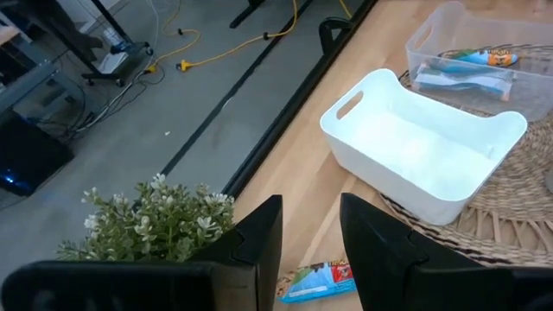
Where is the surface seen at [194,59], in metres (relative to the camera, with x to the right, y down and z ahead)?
(-0.874, -1.034, 2.893)

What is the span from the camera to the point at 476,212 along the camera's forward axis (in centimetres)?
33.4

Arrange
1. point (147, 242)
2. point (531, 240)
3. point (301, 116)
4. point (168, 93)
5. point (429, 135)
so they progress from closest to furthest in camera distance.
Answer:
point (147, 242) < point (531, 240) < point (429, 135) < point (301, 116) < point (168, 93)

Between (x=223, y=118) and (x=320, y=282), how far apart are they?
1.95 m

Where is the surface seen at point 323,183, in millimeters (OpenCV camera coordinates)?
(68, 38, 429)

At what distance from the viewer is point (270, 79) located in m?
2.28

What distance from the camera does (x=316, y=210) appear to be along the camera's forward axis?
40.4cm

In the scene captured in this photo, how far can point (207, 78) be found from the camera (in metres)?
2.59

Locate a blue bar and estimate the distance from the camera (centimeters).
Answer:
(319, 281), 32.2 centimeters

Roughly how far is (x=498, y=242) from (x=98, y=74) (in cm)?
344.5

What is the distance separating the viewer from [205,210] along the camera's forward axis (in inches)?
9.34

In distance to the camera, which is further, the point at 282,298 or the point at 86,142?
the point at 86,142

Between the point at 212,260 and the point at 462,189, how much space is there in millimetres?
381

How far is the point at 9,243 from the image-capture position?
2.06 metres

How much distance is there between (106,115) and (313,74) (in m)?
2.84

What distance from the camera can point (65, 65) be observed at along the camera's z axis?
10.609ft

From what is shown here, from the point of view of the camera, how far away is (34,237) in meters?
2.02

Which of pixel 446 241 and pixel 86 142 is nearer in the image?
pixel 446 241
